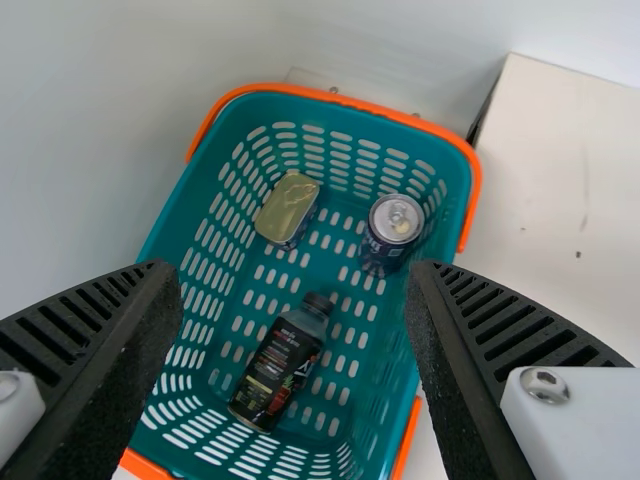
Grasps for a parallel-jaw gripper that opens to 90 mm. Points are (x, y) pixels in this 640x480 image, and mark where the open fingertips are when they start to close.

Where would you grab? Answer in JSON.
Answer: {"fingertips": [[257, 337], [318, 376]]}

